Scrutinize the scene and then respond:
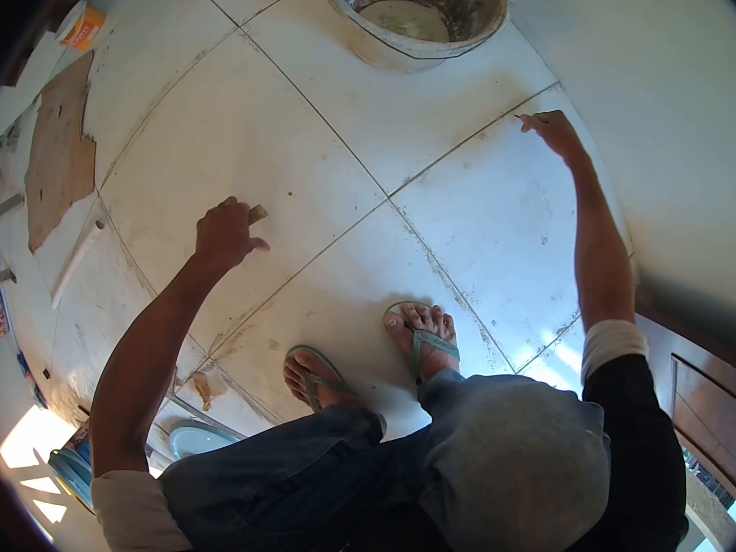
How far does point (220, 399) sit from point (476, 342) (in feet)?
2.001

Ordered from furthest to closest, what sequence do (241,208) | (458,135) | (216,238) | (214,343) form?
(214,343)
(458,135)
(241,208)
(216,238)

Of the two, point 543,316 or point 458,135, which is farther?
point 543,316

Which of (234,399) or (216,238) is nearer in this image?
(216,238)

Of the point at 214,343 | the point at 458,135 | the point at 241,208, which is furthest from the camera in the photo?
the point at 214,343

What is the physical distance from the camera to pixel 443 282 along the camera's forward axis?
20.29 inches

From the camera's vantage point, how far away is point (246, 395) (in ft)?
1.871

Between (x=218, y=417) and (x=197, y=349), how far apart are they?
0.197 meters

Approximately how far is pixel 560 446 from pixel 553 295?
0.551 meters

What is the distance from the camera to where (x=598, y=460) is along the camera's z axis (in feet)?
0.271

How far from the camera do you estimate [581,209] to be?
1.073ft

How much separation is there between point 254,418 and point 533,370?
27.37 inches

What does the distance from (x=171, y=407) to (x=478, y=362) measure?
816 mm

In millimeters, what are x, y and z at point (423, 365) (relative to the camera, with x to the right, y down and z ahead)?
(99, 164, 491)

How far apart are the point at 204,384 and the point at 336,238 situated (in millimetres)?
467

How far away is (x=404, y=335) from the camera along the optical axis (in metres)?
0.496

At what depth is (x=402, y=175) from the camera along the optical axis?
464 millimetres

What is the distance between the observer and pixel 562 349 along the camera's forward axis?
575 millimetres

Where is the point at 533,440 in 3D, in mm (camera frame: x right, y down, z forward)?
(78, 81, 103)

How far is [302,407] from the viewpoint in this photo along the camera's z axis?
586 mm

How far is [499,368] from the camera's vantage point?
0.575m

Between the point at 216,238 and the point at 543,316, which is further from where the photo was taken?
the point at 543,316

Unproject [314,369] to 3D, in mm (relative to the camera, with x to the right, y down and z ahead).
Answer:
(-104, 179, 516)
